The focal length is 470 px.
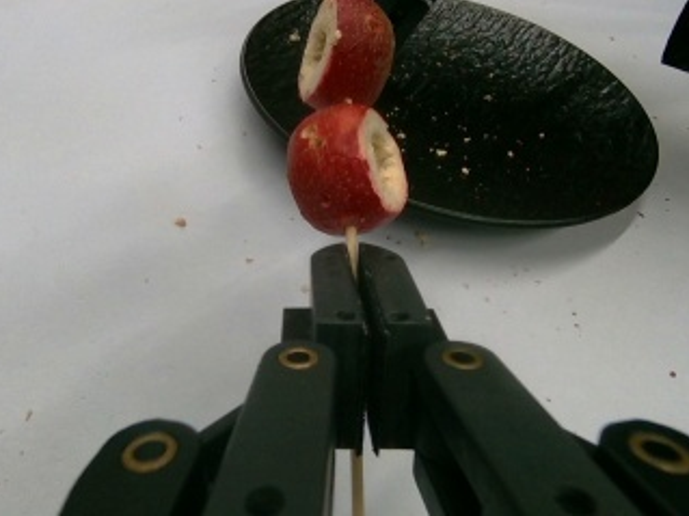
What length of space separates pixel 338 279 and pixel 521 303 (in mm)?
116

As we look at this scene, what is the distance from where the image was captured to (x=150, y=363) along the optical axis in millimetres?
142

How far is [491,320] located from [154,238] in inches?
5.11

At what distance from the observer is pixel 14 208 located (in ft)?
0.557

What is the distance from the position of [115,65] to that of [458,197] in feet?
0.628

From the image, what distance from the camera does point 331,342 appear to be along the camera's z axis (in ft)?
0.257

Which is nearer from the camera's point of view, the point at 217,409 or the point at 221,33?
the point at 217,409

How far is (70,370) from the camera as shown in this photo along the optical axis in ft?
0.445

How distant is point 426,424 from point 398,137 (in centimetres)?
17.3

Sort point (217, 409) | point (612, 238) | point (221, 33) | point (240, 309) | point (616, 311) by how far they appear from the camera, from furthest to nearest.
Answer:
point (221, 33) → point (612, 238) → point (616, 311) → point (240, 309) → point (217, 409)

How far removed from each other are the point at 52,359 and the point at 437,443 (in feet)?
0.403

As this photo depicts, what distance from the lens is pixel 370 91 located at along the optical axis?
10.4 centimetres

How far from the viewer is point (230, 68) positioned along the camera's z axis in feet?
0.842

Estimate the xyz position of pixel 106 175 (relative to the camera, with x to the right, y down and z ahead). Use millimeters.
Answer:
(-100, -34, 189)

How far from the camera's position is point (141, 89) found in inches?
9.07

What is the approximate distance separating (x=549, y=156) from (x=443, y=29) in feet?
0.397

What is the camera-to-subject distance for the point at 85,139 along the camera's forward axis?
0.658 feet

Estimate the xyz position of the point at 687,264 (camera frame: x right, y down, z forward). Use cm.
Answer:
(15.0, 0.3, 21.8)

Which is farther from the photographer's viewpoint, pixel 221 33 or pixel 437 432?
pixel 221 33

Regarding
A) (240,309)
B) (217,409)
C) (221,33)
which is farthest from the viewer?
(221,33)

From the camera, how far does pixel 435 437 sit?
0.070m

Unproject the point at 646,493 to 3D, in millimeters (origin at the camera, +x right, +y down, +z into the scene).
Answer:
(32, 25, 53)
